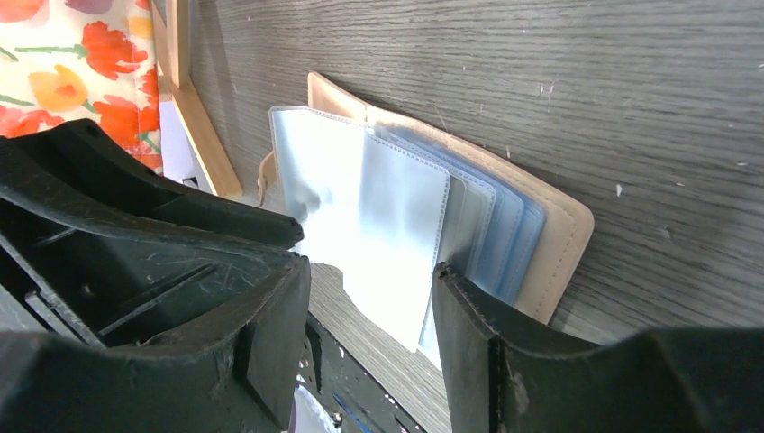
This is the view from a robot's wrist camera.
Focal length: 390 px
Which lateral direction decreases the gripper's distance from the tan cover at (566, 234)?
right
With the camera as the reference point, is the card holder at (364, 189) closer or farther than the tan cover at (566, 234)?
farther
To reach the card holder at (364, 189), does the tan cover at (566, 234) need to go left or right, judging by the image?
left
